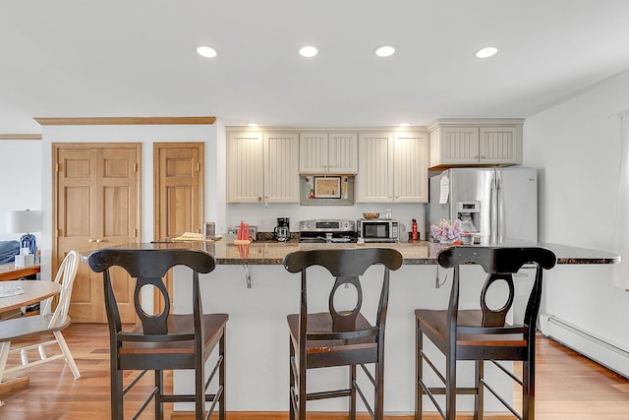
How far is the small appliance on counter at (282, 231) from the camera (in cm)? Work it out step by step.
Edges: (282, 217), (282, 242)
Real span ≈ 32.2 cm
Apparent span = 242 - 217 = 25 px
Focal length ≈ 320 px
Distance from the camera = focal length · real span / apparent span = 320 · 32.2 / 25 = 412.2 cm
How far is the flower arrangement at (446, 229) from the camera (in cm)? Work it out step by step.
Edges: (430, 231), (462, 231)
Real span ≈ 20.3 cm
Apparent span = 462 - 430 = 32 px
Distance from the camera = focal length · real span / apparent span = 320 · 20.3 / 32 = 203.0 cm
